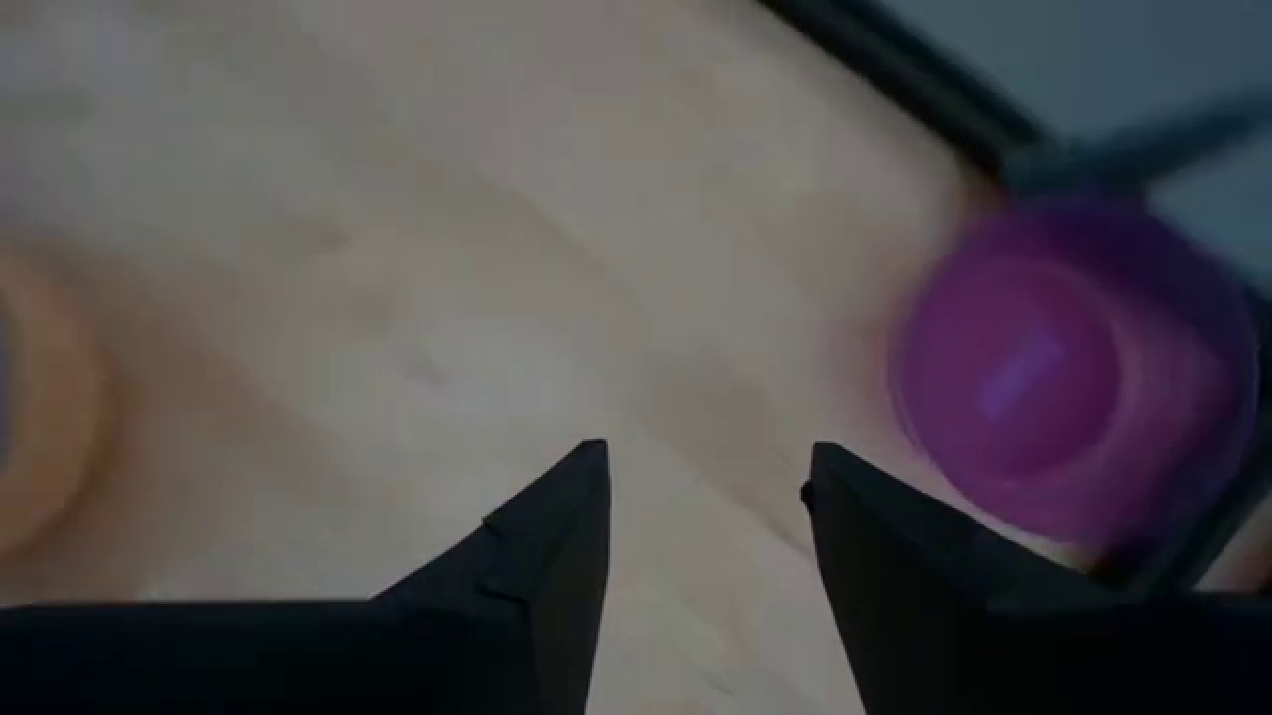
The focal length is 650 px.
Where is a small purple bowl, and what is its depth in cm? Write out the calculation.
Pixel: (1062, 378)
Opposite edges: (936, 268), (1227, 480)
Apparent span = √((1227 − 936)² + (480 − 268)²) = 360 px
Actual span ≈ 13.4 cm
Distance = focal length × actual span ÷ apparent span = 650 × 13.4 ÷ 360 = 24.2 cm
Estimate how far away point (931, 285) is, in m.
0.267
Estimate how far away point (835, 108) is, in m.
0.273
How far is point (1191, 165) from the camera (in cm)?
23.6
